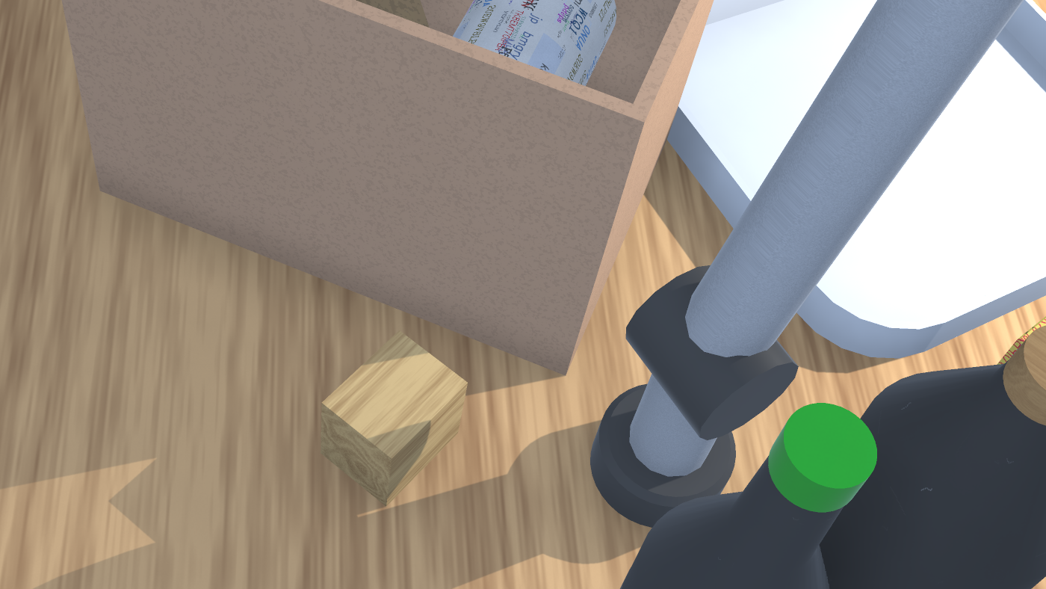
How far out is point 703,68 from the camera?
36.46 inches

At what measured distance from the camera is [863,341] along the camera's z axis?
80.1 cm

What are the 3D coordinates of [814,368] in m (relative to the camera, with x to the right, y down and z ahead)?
(0.174, 0.044, 0.801)

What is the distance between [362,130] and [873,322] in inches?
12.69

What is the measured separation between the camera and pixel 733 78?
3.032 ft

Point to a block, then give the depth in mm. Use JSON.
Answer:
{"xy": [391, 417], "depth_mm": 682}

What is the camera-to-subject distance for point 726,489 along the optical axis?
0.75 metres

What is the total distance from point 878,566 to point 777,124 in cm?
46.2

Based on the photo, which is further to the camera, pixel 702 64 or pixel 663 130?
pixel 702 64

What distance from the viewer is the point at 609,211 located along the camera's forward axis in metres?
0.65

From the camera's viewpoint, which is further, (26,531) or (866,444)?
(26,531)

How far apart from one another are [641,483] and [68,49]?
0.47m

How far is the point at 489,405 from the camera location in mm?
757

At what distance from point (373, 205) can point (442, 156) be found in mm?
69

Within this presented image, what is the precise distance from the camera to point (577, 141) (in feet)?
2.04

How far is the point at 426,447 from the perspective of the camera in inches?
27.94

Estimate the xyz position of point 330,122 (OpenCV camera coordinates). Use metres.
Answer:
(-0.097, -0.086, 0.675)
